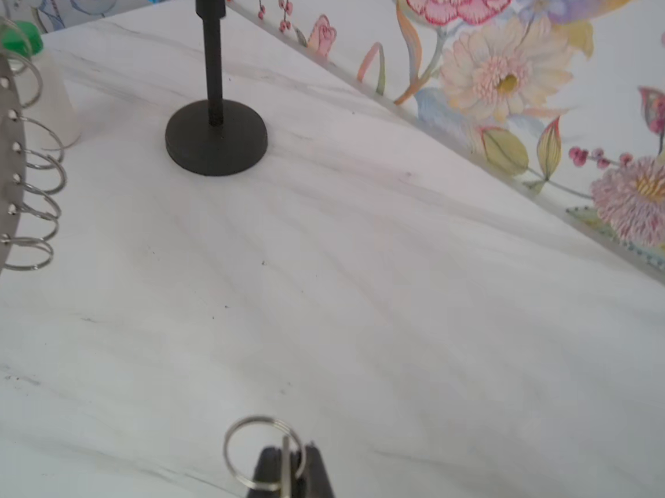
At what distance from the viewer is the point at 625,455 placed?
30.7 centimetres

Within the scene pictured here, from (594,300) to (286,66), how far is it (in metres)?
0.450

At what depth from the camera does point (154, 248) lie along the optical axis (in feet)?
1.100

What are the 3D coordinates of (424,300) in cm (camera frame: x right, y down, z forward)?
(7.8, 4.2, 35.5)

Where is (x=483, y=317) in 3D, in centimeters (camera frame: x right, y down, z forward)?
(12.8, 5.5, 35.6)

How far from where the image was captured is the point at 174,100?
0.465m

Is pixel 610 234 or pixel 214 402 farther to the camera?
pixel 610 234

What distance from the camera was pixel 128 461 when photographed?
0.779 feet

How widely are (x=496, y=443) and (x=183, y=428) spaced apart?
22.0cm

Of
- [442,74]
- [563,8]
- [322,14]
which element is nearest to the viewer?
[563,8]

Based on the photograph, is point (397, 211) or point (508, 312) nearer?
point (508, 312)

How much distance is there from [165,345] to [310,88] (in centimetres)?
37.8

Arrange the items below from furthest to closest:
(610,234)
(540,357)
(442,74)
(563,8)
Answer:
1. (442,74)
2. (610,234)
3. (563,8)
4. (540,357)

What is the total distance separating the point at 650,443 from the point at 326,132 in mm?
392

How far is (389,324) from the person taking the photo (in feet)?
1.097

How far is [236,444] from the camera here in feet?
0.843

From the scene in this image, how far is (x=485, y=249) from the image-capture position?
404 mm

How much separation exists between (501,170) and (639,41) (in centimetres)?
16.8

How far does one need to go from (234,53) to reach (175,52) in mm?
84

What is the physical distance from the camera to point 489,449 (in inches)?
11.38

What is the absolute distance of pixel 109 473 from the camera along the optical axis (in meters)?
0.231

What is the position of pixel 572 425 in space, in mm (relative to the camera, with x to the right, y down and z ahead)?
(174, 122, 312)

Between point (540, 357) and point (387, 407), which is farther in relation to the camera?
point (540, 357)
